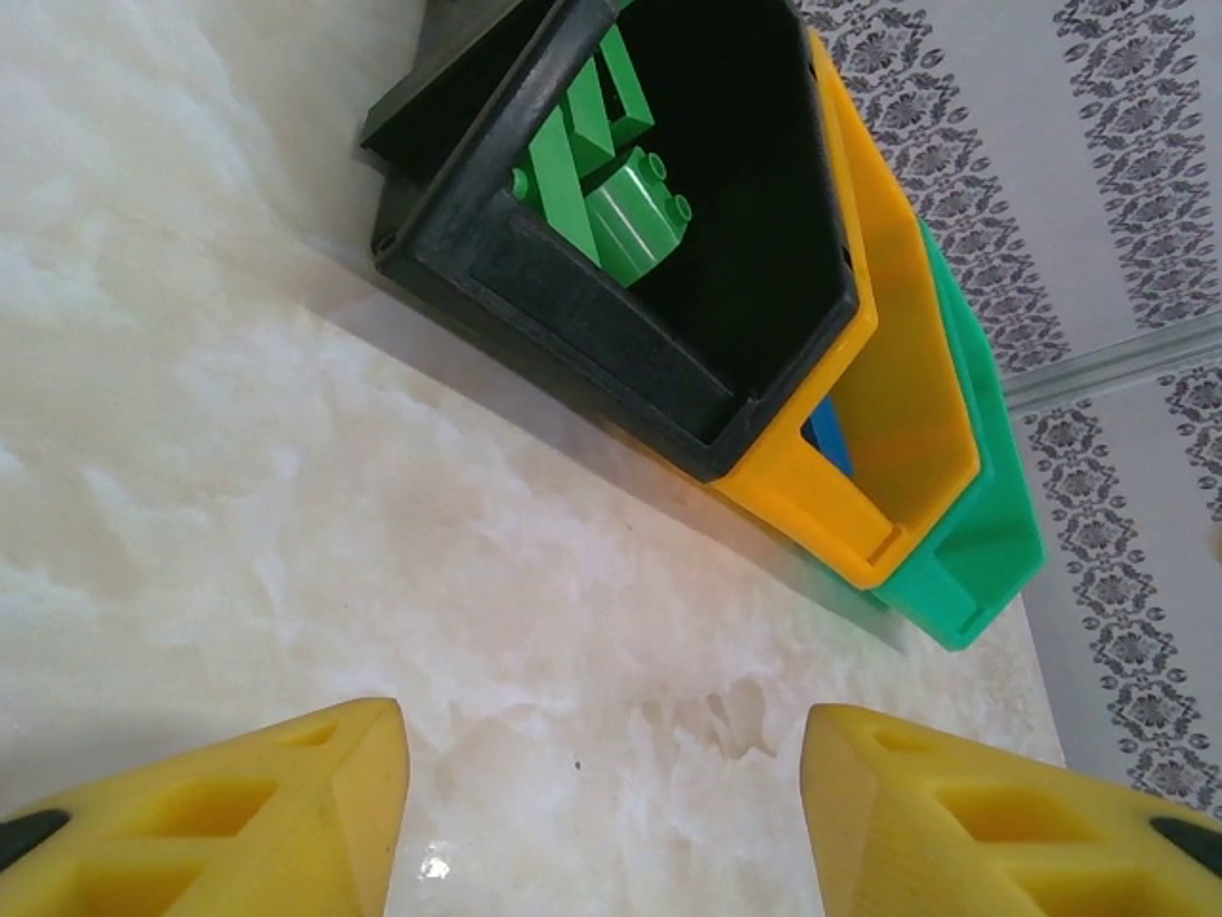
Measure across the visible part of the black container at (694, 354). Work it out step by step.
Actual span ~ 12.4 cm
Opposite edges: (453, 38), (837, 332)
Span in the image = sqrt((837 - 453)**2 + (332 - 38)**2) = 484 px
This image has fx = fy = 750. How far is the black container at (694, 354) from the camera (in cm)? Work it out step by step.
Distance from the camera = focal length * actual span / span in the image = 750 * 12.4 / 484 = 19.2 cm
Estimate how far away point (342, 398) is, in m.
0.162
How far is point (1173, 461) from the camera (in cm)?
76.4
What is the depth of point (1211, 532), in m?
0.725
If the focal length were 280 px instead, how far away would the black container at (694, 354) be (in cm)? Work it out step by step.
Distance from the camera = focal length * actual span / span in the image = 280 * 12.4 / 484 = 7.2 cm
